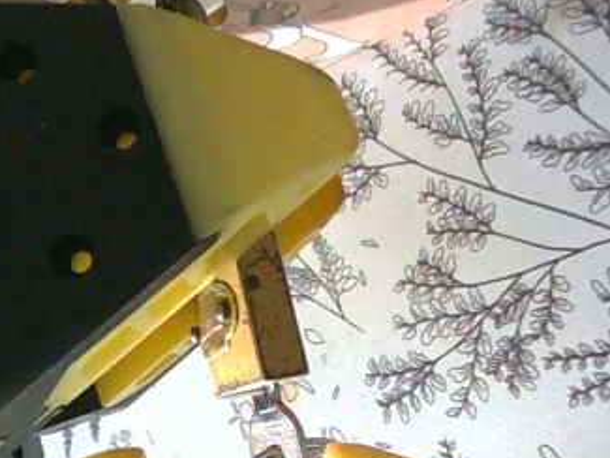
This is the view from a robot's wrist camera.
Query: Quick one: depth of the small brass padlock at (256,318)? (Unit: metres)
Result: approximately 0.113 m
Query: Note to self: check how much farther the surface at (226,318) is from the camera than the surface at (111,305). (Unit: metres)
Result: approximately 0.029 m
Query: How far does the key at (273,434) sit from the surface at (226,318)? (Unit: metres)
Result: approximately 0.078 m
